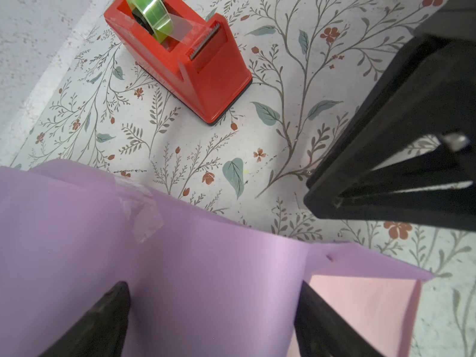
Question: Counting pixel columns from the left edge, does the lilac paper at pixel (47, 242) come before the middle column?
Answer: yes

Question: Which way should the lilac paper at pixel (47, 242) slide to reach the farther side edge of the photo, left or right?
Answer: right

